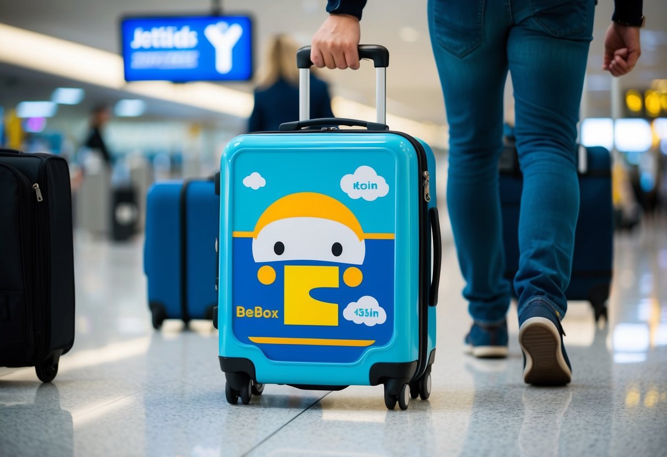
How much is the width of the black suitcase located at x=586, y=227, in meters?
Around 0.375 meters across.
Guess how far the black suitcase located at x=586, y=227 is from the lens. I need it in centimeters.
I'd estimate 369.3 centimeters.
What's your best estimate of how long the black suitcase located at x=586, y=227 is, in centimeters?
Around 63.0 centimeters long.
